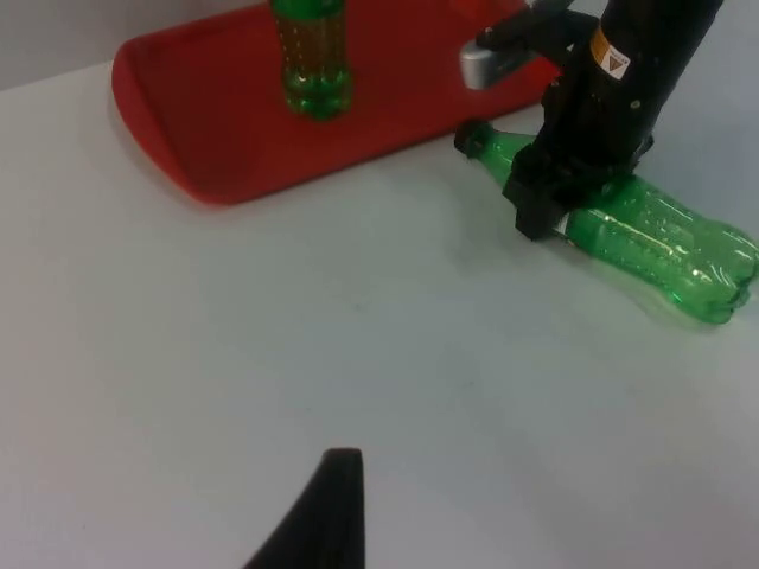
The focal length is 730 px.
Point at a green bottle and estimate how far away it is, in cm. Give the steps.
Position in the image: (310, 24)
Endpoints: (282, 61), (345, 56)
Span in the image = √((345 − 282)² + (61 − 56)²) = 63 px
True span ≈ 5.2 cm
Depth = focal length × true span / span in the image = 730 × 5.2 / 63 = 60.3 cm
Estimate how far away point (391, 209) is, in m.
0.567
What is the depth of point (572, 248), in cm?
53.8
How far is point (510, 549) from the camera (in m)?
0.398
